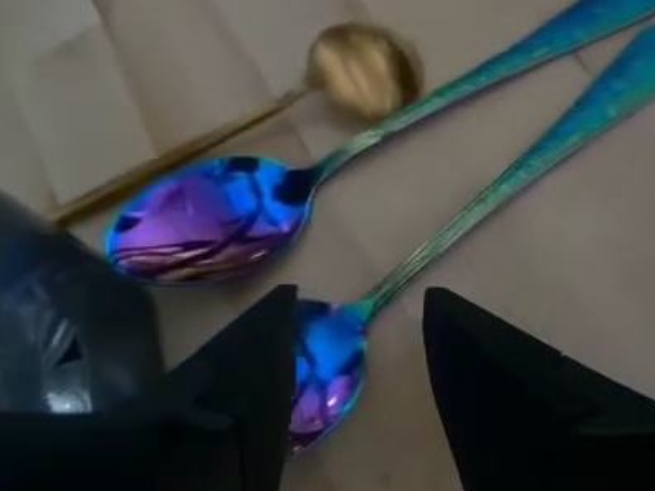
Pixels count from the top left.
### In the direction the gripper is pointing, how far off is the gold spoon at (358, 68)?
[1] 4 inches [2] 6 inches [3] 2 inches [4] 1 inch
1

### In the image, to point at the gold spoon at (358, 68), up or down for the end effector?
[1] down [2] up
2

